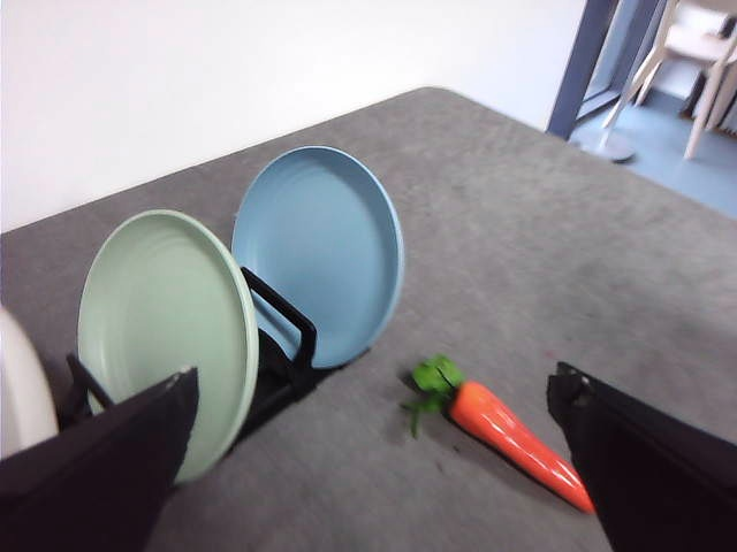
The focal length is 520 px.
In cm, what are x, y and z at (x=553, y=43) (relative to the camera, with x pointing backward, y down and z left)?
(-135.2, -60.3, -45.3)

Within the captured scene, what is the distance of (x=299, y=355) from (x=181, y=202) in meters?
0.335

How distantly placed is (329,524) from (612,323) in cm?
59.0

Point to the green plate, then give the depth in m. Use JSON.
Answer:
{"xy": [162, 321], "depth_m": 0.430}

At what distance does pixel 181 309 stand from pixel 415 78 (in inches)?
30.48

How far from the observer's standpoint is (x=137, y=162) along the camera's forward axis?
2.319ft

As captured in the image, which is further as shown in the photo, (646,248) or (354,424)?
(646,248)

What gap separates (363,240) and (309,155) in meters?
0.098

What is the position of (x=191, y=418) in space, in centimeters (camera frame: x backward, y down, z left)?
(-11.7, 3.1, 4.1)

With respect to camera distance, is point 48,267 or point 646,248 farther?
point 646,248

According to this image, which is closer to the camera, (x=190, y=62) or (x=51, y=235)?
(x=51, y=235)

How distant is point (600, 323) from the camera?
0.596 meters

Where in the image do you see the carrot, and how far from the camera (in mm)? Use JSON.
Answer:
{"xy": [513, 432], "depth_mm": 452}

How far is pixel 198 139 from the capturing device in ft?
2.478

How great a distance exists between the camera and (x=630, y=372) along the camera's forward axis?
54.7cm

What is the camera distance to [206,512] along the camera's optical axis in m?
0.054

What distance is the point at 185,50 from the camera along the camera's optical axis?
0.669m

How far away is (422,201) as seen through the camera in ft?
2.445

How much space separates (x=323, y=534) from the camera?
7.1cm
